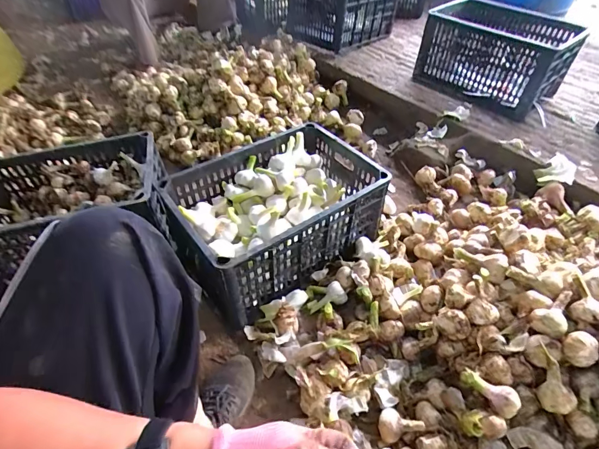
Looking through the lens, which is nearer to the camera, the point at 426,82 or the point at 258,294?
the point at 258,294

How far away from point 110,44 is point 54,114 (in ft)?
1.510

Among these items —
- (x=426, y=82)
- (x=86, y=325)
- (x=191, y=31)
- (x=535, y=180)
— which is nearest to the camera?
(x=86, y=325)

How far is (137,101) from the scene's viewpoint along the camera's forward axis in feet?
3.788

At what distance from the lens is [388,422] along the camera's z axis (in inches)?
24.28

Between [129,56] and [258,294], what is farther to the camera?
[129,56]

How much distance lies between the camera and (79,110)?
1.247m

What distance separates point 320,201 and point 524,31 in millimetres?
1013

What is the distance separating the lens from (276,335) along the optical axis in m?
0.721

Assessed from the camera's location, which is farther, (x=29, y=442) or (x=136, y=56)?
(x=136, y=56)

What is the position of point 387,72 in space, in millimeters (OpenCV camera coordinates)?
(332, -575, 1344)

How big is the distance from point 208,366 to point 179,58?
1.204m

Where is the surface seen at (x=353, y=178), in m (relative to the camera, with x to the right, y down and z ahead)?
(0.138, -0.117, 0.901)

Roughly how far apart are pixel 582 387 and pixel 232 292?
605 millimetres

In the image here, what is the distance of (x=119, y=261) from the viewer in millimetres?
398

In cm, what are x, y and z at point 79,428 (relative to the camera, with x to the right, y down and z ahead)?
(-18.4, 17.1, 29.9)

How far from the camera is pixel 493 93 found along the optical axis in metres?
1.142

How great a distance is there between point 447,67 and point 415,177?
450 mm

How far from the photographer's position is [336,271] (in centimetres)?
84.6

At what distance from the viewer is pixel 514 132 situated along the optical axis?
3.665 feet

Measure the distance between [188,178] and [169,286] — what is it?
41.1 cm

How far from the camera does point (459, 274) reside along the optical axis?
2.388ft

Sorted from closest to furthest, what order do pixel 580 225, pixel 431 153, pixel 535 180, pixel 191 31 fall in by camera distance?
pixel 580 225, pixel 535 180, pixel 431 153, pixel 191 31
